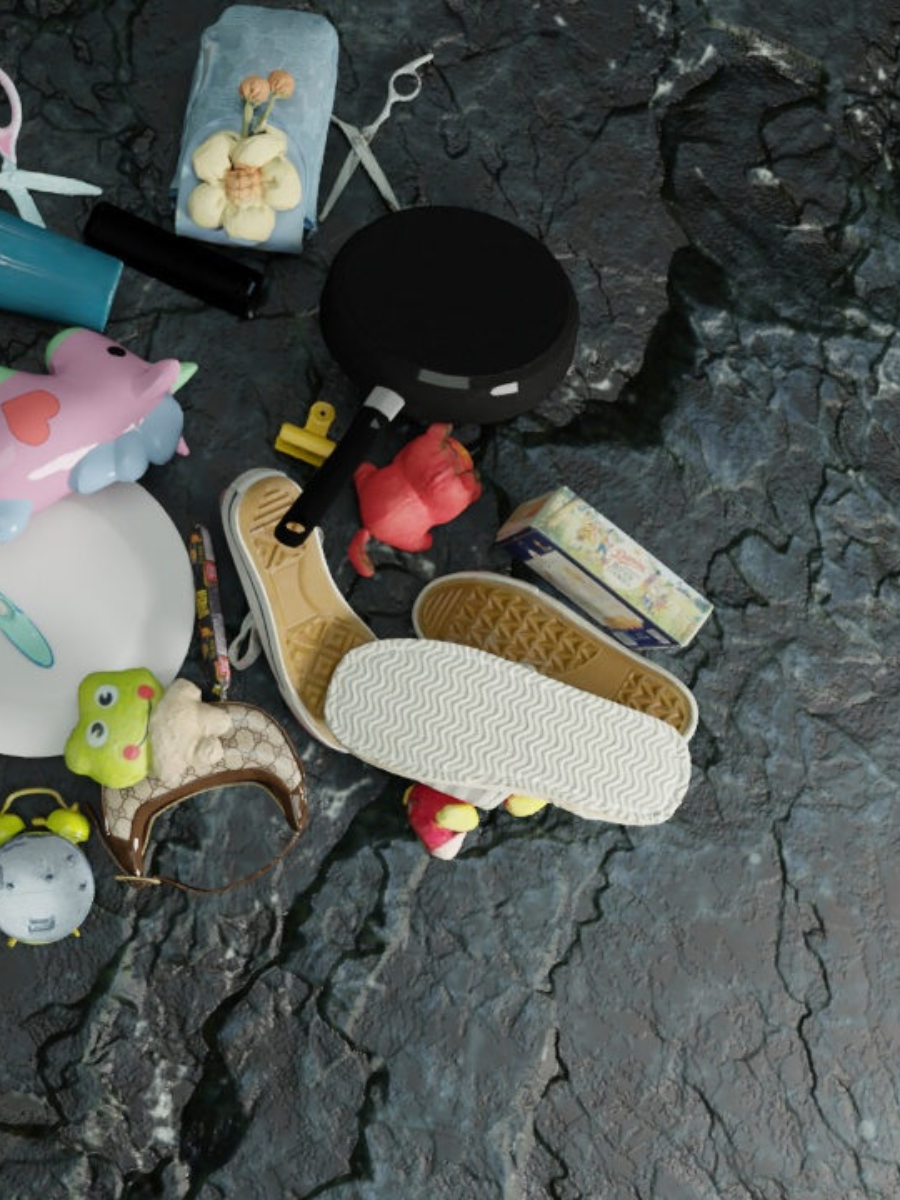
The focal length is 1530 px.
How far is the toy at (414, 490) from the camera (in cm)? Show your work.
Opposite edges: (348, 557), (480, 481)
Physical size across the view: about 11.8 cm
Apparent size = sqrt((480 - 348)^2 + (557 - 481)^2) = 152 px
Distance = focal length * physical size / apparent size = 1530 * 11.8 / 152 = 118.8 cm
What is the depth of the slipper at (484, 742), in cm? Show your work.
Opposite edges: (332, 675), (687, 792)
Physical size across the view: about 27.9 cm
Apparent size = sqrt((687 - 332)^2 + (792 - 675)^2) = 374 px
Distance = focal length * physical size / apparent size = 1530 * 27.9 / 374 = 114.1 cm
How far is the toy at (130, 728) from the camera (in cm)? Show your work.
Opposite edges: (72, 729), (230, 729)
Physical size across the view: about 11.6 cm
Apparent size = 230 - 72 = 158 px
Distance = focal length * physical size / apparent size = 1530 * 11.6 / 158 = 112.3 cm
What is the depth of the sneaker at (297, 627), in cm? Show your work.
Opposite edges: (222, 498), (349, 752)
Physical size across the view: about 21.9 cm
Apparent size = sqrt((349 - 222)^2 + (752 - 498)^2) = 284 px
Distance = focal length * physical size / apparent size = 1530 * 21.9 / 284 = 118.0 cm
